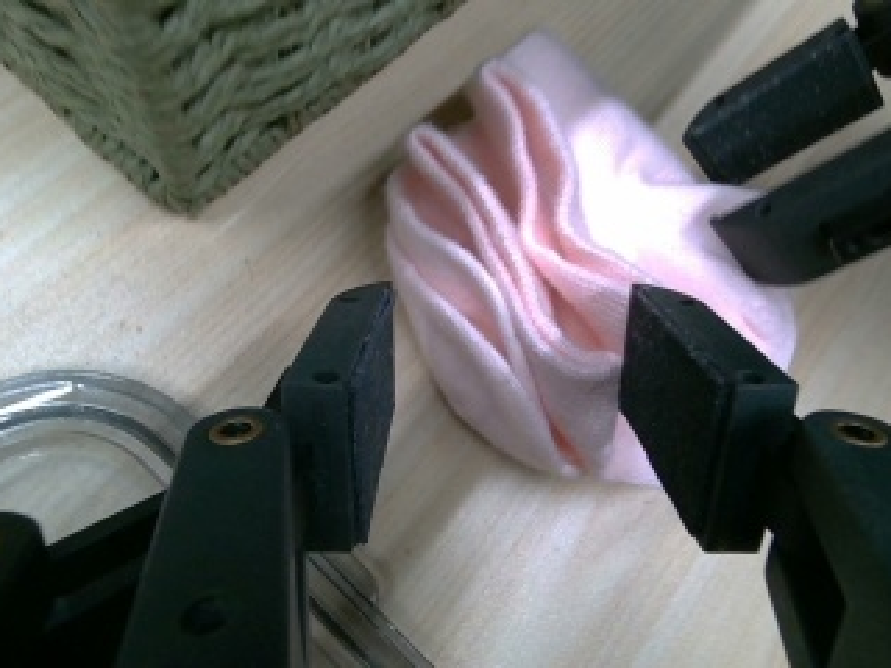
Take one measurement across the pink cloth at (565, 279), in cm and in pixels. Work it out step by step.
True size ≈ 7.3 cm
Endpoints: (444, 391), (686, 168)
Apparent size = sqrt((686 - 444)^2 + (391 - 168)^2) = 329 px
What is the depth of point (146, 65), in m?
0.086
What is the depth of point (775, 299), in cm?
12.4
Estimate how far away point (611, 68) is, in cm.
17.8
